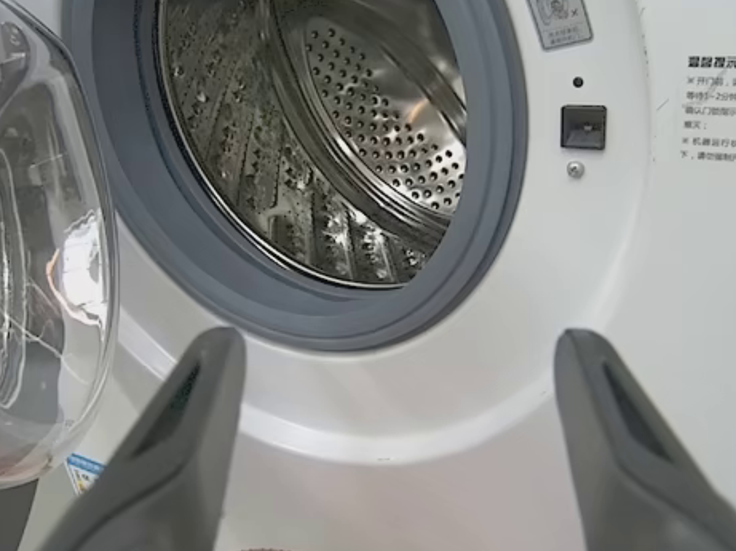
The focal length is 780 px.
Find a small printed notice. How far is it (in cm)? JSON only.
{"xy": [719, 83], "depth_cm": 33.3}
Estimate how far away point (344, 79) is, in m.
0.850
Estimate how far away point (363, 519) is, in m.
0.571
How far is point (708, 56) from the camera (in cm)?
33.0
